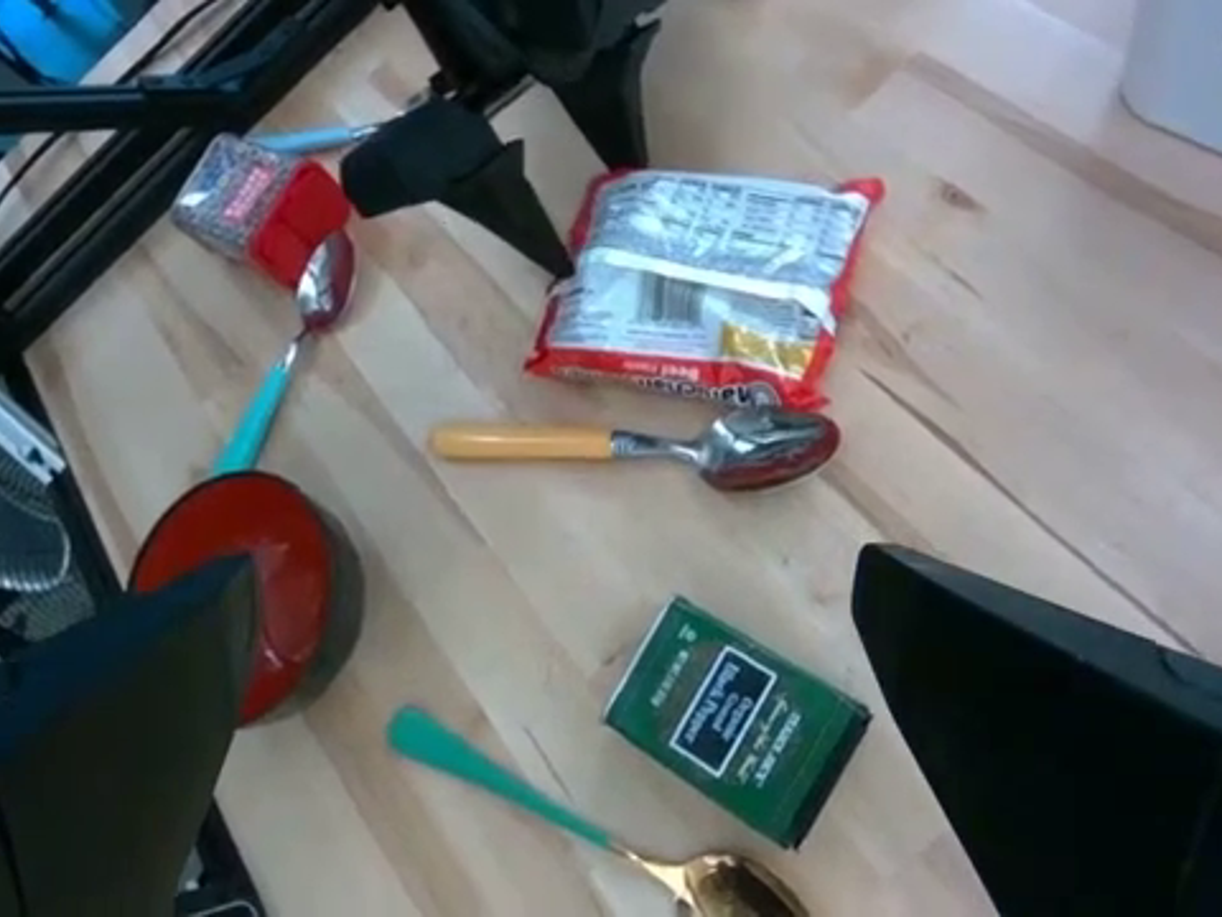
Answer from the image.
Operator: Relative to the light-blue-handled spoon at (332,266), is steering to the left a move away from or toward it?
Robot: toward
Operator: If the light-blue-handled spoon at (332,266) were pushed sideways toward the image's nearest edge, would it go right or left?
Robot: left
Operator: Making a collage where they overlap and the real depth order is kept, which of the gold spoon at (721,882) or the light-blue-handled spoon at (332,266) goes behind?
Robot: the light-blue-handled spoon
